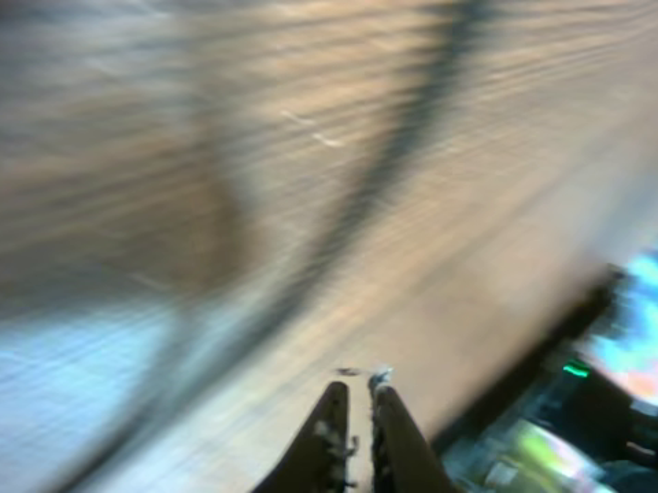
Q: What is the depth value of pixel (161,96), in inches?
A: Approximately 2.6 in.
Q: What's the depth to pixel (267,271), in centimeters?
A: Approximately 10.1 cm.
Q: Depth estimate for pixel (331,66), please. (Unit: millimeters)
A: Roughly 80 mm.
